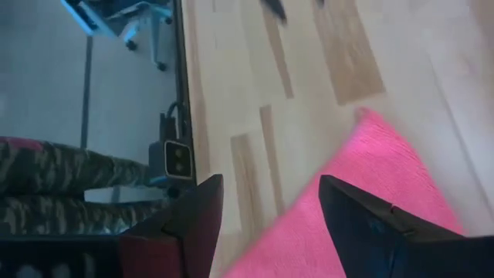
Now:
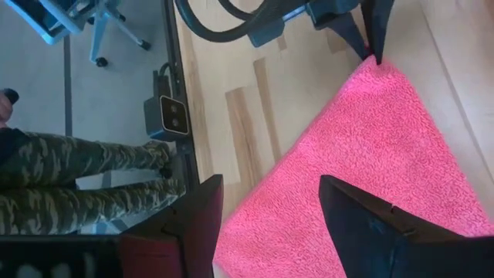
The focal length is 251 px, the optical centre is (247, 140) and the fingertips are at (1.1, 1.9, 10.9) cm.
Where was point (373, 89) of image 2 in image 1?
[376, 150]
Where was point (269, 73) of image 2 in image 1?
[275, 122]
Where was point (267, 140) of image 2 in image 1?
[270, 190]
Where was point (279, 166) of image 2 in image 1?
[280, 221]
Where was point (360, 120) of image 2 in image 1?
[362, 180]
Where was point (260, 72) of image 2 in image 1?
[266, 119]
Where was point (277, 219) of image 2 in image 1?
[275, 277]
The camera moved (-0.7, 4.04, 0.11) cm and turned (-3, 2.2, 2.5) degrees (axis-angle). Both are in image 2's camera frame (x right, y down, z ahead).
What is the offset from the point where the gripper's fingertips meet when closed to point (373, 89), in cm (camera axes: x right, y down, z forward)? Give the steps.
Same point in image 1: (376, 150)
Lens distortion: small
Without the rotation = (376, 150) rotated by (3, -2.2, -2.5) degrees = (364, 131)
Parallax in y = 131 − 89 = 42 px
Pixels from centre = 131 − 140 = -9 px
Depth = (focal length × move down − pixels from centre × move ahead) / parallax = (251 × 4.04 − (-9) × 0.11) / 42 = (1014.04 − (-0.99)) / 42 = 1015.03 / 42 = 24.2 cm
Right of the camera = (x − centre x) × depth / focal length = (373 − 247) × 24.2 / 251 = 12.1 cm
Down from the camera = (y − centre y) × depth / focal length = (89 − 140) × 24.2 / 251 = -4.9 cm
From the fingertips = (right, down, depth) − fingertips = (12.1, -4.9, 24.2) − (1.1, 1.9, 10.9) = (11.0, -6.8, 13.3) cm
Would the fingertips close on that exact spot? no
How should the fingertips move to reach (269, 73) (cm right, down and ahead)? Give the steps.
Same point in image 1: (275, 122)
Lens distortion: small
Without the rotation = (275, 122) rotated by (3, -2.2, -2.5) degrees = (264, 108)
Parallax in y = 108 − 73 = 35 px
Pixels from centre = 108 − 140 = -32 px
Depth = (focal length × move down − pixels from centre × move ahead) / parallax = (251 × 4.04 − (-32) × 0.11) / 35 = (1014.04 − (-3.52)) / 35 = 1017.56 / 35 = 29.1 cm
Right of the camera = (x − centre x) × depth / focal length = (269 − 247) × 29.1 / 251 = 2.6 cm
Down from the camera = (y − centre y) × depth / focal length = (73 − 140) × 29.1 / 251 = -7.8 cm
From the fingertips = (right, down, depth) − fingertips = (2.6, -7.8, 29.1) − (1.1, 1.9, 10.9) = (1.5, -9.7, 18.2) cm
Would the fingertips close on that exact spot? no
